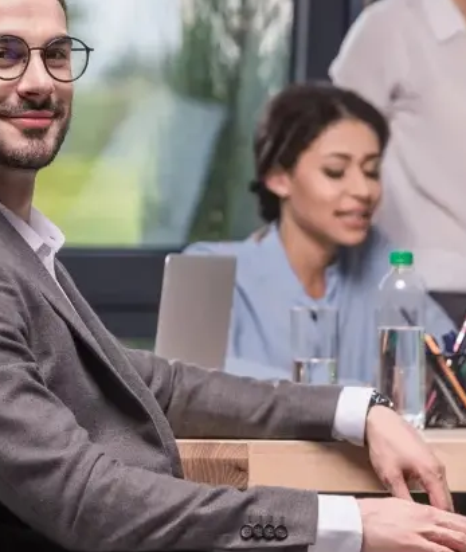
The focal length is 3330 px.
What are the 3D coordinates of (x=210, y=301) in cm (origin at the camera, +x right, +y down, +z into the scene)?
(-4, 4, 511)

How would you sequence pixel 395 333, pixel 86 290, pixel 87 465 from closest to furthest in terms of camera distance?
pixel 87 465 → pixel 395 333 → pixel 86 290

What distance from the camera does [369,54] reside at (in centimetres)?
703

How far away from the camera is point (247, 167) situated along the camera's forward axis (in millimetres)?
8269

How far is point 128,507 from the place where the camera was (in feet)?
10.6

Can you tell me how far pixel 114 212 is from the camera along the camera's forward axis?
26.8 feet

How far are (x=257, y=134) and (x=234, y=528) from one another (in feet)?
11.6

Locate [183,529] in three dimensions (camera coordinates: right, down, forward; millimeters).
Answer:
(-49, 248, 3252)

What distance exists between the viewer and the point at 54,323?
11.4ft

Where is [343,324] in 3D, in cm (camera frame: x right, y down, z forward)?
(21, 9, 647)

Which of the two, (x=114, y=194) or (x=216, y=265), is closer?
(x=216, y=265)

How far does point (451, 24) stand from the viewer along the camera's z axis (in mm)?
6970

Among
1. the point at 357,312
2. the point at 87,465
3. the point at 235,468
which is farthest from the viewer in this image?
the point at 357,312

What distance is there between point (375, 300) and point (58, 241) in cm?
287

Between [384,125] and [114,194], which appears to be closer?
[384,125]

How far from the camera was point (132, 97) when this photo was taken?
8.16m

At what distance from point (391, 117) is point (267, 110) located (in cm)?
40

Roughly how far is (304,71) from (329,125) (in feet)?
5.12

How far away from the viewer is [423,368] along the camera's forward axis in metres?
4.70

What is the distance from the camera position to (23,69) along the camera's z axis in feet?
11.6

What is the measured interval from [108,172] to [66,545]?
4.98 meters

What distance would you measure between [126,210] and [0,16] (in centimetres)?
465

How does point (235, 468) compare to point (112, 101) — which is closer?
point (235, 468)
